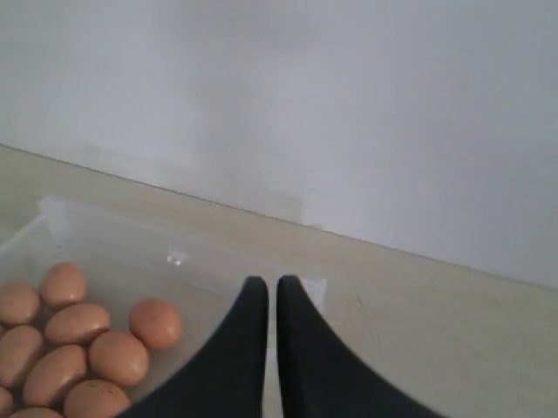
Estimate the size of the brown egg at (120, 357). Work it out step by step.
Physical size ≈ 5.6 cm
Opposite edges: (92, 345), (147, 369)
Apparent size = sqrt((147 - 92)^2 + (369 - 345)^2) = 60 px
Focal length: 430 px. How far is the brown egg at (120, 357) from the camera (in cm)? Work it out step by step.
Distance from the camera = focal length * physical size / apparent size = 430 * 5.6 / 60 = 40.1 cm
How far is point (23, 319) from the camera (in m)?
0.419
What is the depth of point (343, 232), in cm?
56.6
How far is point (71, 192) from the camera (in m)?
0.650
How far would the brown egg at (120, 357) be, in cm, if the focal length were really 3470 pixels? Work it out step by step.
Distance from the camera = focal length * physical size / apparent size = 3470 * 5.6 / 60 = 323.9 cm
